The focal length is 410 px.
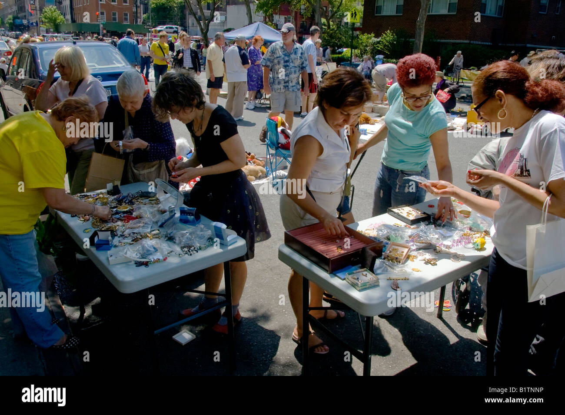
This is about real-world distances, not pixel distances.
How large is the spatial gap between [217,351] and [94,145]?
1.97 meters

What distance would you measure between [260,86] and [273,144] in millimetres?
5740

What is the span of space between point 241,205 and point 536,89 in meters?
1.74

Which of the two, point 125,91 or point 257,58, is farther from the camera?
point 257,58

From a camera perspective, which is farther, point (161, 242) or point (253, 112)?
point (253, 112)

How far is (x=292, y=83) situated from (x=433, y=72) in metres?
5.38

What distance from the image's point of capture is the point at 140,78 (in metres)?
3.14

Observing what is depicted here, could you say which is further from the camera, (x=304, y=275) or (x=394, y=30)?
(x=394, y=30)

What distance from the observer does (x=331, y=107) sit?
231 cm

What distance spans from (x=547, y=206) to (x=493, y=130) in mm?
768

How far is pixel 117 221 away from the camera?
2.64m

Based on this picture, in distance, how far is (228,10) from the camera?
159 feet

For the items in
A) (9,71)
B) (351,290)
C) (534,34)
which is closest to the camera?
(351,290)

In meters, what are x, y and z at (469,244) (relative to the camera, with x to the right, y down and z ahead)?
(1.09, 0.22, 2.42)

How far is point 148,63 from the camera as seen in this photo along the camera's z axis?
1622cm

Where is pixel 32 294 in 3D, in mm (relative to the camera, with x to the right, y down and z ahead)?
(-1519, 527, 2502)

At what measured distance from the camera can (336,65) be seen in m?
20.5

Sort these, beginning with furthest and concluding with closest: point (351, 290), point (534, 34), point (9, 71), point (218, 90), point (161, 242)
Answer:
point (534, 34)
point (218, 90)
point (9, 71)
point (161, 242)
point (351, 290)

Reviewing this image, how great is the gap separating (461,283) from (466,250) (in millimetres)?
925

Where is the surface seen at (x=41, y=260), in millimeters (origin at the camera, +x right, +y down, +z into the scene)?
(-1614, 354, 2764)

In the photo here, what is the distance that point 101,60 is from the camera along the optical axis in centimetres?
771

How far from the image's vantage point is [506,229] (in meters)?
1.92

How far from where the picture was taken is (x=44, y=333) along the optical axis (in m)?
2.62
